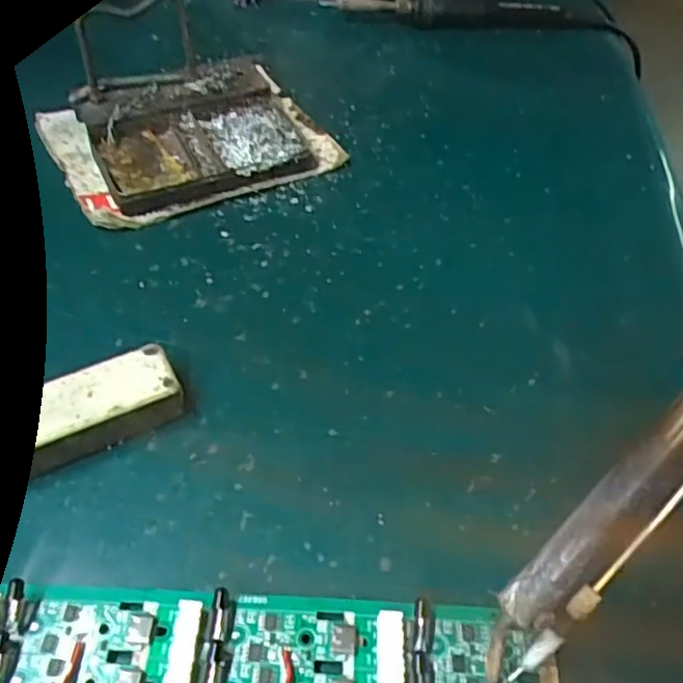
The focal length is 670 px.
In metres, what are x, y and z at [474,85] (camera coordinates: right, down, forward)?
(0.093, -0.178, 0.467)

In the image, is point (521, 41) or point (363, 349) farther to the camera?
point (521, 41)

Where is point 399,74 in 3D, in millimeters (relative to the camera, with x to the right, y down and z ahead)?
(40, -187, 470)

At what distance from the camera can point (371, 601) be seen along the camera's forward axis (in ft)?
0.728

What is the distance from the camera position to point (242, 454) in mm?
262

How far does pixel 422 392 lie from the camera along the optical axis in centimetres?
28.8

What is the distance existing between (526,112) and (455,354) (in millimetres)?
222

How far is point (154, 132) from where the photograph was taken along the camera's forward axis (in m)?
0.384

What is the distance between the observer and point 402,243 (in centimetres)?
35.1

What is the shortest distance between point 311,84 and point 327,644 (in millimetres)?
357

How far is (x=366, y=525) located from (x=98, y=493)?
0.325ft

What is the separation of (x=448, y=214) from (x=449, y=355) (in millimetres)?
101

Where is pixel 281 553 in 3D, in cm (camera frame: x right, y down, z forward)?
(-2.1, 7.4, 23.6)

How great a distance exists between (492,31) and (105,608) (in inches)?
18.90

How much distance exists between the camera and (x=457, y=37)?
1.672 feet

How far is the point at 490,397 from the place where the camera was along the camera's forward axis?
11.24 inches

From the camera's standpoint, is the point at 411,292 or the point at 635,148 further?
the point at 635,148

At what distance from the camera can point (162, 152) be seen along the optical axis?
378mm

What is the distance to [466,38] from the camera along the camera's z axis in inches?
20.02

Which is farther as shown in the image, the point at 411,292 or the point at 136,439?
the point at 411,292

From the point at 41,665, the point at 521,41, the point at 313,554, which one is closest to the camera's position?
the point at 41,665

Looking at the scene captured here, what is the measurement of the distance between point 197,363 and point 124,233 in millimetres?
97

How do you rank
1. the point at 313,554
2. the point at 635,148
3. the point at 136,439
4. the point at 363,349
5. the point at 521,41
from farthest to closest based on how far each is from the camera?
the point at 521,41
the point at 635,148
the point at 363,349
the point at 136,439
the point at 313,554
